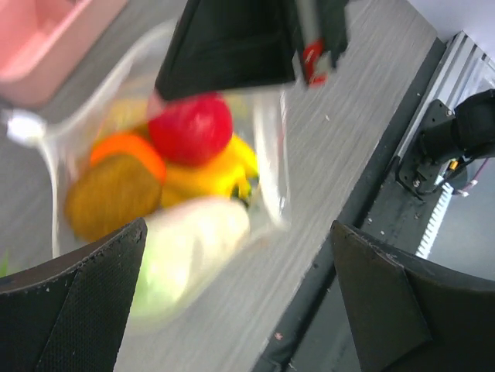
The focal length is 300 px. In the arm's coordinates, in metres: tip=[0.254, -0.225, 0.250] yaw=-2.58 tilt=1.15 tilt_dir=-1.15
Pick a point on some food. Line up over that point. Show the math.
Food: pixel (117, 193)
Where the gripper would land: (186, 249)
Offset right in the image ≈ -0.065 m
Offset up in the image ≈ 0.027 m
Image right, in the arm's axes = (cos(yaw), sin(yaw)) = (cos(-2.58), sin(-2.58)) = (-0.846, -0.533)
Image up, in the arm's axes = (-sin(yaw), cos(yaw)) = (0.533, -0.846)
Move = offset right × image right + offset up × image up = -0.065 × (-0.846, -0.533) + 0.027 × (0.533, -0.846) = (0.069, 0.012) m
Goal = tip + move = (0.254, -0.225) + (0.069, 0.012) = (0.323, -0.213) m
Length of the move = √(0.069² + 0.012²) = 0.070 m
Already lined up (within 0.02 m)? 0.070 ≥ 0.02, so no
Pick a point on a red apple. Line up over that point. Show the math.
Red apple: pixel (191, 131)
Where the gripper would land: (186, 249)
Offset right in the image ≈ -0.014 m
Offset up in the image ≈ 0.095 m
Image right, in the arm's axes = (cos(yaw), sin(yaw)) = (cos(-2.58), sin(-2.58)) = (-0.846, -0.533)
Image up, in the arm's axes = (-sin(yaw), cos(yaw)) = (0.533, -0.846)
Move = offset right × image right + offset up × image up = -0.014 × (-0.846, -0.533) + 0.095 × (0.533, -0.846) = (0.062, -0.073) m
Goal = tip + move = (0.254, -0.225) + (0.062, -0.073) = (0.316, -0.298) m
Length of the move = √(0.062² + (-0.073)²) = 0.096 m
Already lined up (within 0.02 m)? 0.096 ≥ 0.02, so no
